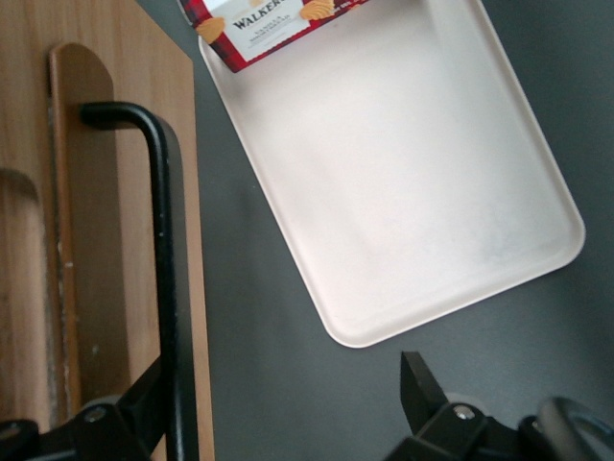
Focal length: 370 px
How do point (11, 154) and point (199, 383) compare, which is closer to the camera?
point (11, 154)

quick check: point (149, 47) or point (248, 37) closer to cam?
point (149, 47)

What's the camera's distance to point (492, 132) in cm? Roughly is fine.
36

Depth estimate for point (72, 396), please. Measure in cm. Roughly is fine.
12

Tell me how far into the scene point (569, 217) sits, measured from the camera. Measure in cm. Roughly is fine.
36

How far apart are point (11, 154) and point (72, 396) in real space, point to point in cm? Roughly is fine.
8

